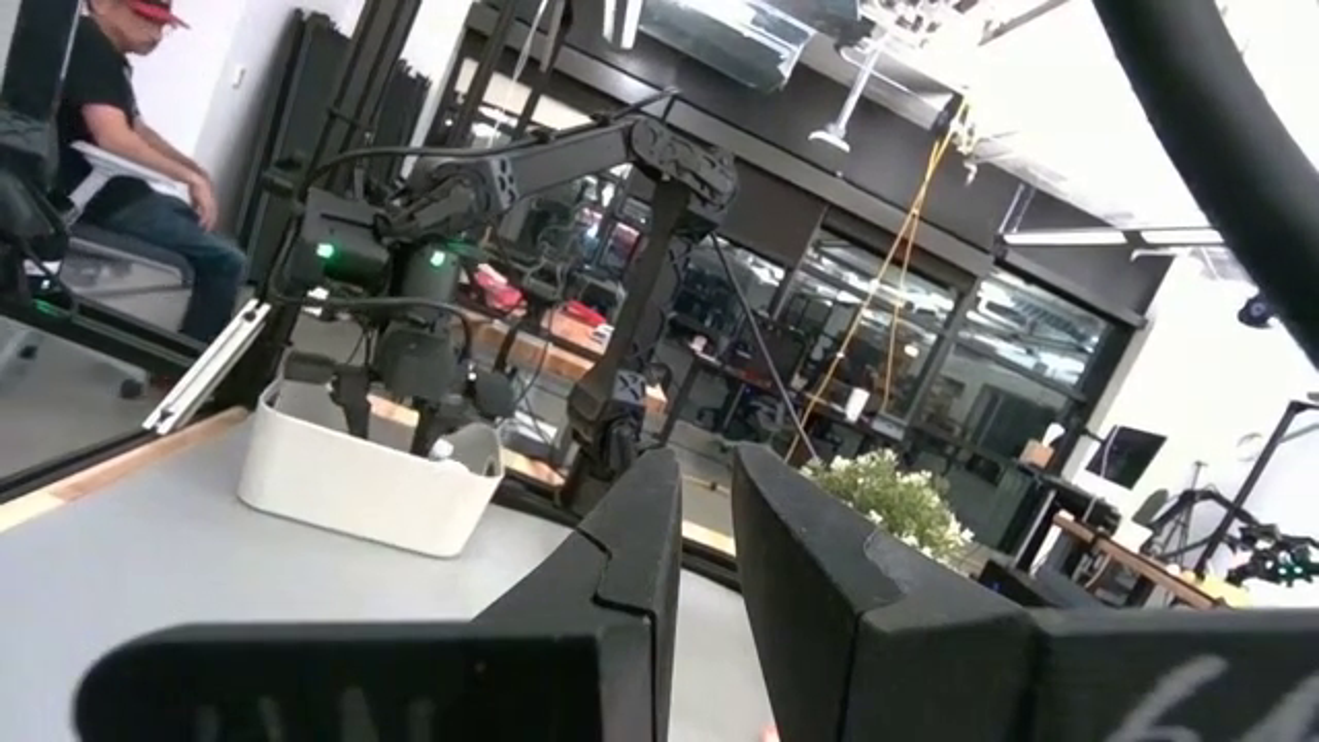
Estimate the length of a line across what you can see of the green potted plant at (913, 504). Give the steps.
True size ≈ 14.1 cm
Endpoints: (835, 458), (969, 538)
Apparent size = √((969 − 835)² + (538 − 458)²) = 156 px
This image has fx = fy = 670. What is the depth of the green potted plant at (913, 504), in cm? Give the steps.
Depth = focal length × true size / apparent size = 670 × 14.1 / 156 = 60.6 cm
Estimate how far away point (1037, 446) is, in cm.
381.8
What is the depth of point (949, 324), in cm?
454.6
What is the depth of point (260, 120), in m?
3.554
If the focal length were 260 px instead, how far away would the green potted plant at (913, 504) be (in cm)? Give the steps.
Depth = focal length × true size / apparent size = 260 × 14.1 / 156 = 23.5 cm
